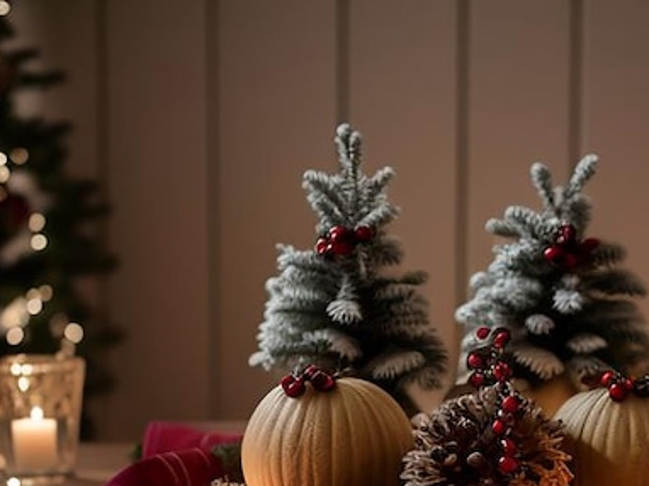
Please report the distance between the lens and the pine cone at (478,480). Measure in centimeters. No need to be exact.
about 140 cm
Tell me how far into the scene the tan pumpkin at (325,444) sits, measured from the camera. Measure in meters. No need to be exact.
about 1.48 m
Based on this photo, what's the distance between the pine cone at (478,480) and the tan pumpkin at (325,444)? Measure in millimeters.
about 134 mm
